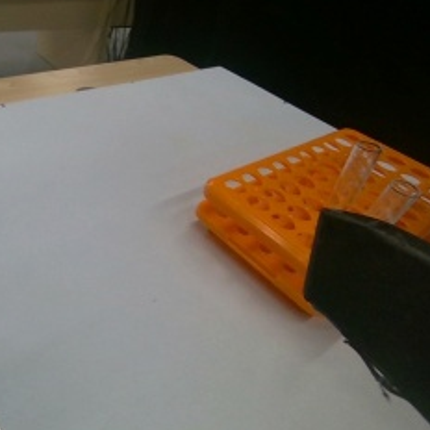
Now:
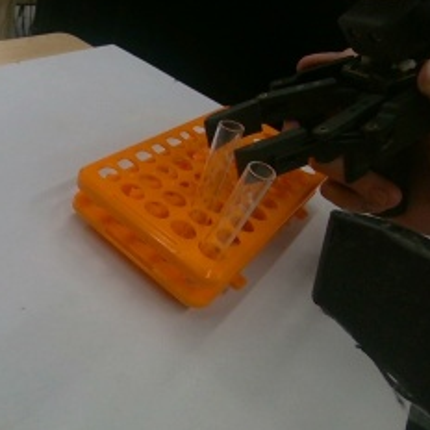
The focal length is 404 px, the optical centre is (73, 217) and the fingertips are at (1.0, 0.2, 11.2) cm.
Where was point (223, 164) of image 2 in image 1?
[356, 181]
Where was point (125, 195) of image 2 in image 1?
[251, 206]
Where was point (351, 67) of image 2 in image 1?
out of view
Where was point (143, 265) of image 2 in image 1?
[266, 273]
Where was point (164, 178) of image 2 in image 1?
[287, 193]
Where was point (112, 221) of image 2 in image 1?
[235, 230]
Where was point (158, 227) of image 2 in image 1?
[285, 236]
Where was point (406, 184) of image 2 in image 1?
out of view
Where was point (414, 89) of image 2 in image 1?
out of view
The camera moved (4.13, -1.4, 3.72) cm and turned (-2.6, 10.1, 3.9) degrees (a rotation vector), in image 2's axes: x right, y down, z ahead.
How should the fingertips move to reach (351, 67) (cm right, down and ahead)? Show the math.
In image 1: out of view, so can't triangulate
Estimated depth ~ 25.5 cm
Right of the camera ~ 17.7 cm
Down from the camera ~ -9.6 cm
Offset = (right, down, depth) - fingertips = (17.7, -9.6, 25.5) - (1.0, 0.2, 11.2) = (16.7, -9.8, 14.3) cm
Between the fingers? no
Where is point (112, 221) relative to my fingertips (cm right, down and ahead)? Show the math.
In image 1: (235, 230)
Lens distortion: small
With the camera's turn undone = (235, 230) rotated by (2.6, -10.1, -3.9) degrees = (157, 203)
Parallax in x = 157 - 112 = 45 px
Pixels from centre = 157 - 73 = 84 px
Depth = (focal length * move right - pixels from centre * move ahead) / parallax = (404 * 4.13 - 84 * 3.72) / 45 = (1668.52 - 312.48) / 45 = 1356.04 / 45 = 30.1 cm
Right of the camera = (x - centre x) * depth / focal length = (112 - 73) * 30.1 / 404 = 2.9 cm
Down from the camera = (y - centre y) * depth / focal length = (221 - 217) * 30.1 / 404 = 0.3 cm
Offset = (right, down, depth) - fingertips = (2.9, 0.3, 30.1) - (1.0, 0.2, 11.2) = (1.9, 0.1, 18.9) cm
Between the fingers? no
